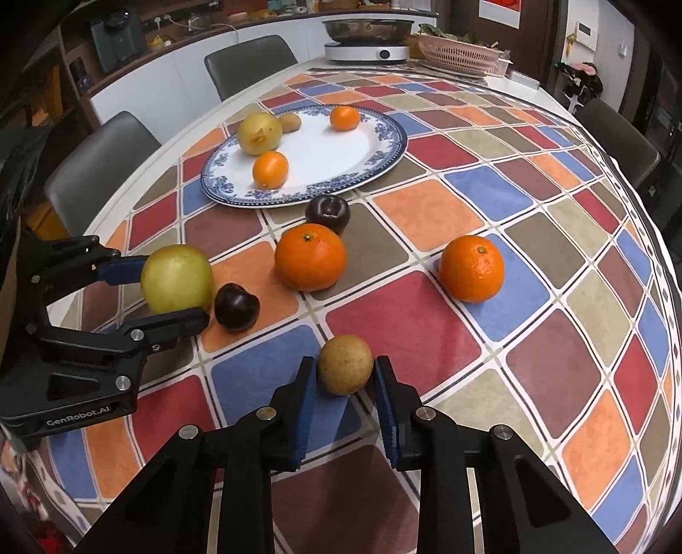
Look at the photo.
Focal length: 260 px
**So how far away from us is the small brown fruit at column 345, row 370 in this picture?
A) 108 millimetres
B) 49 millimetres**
A

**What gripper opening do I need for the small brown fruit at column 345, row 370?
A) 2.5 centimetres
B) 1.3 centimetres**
A

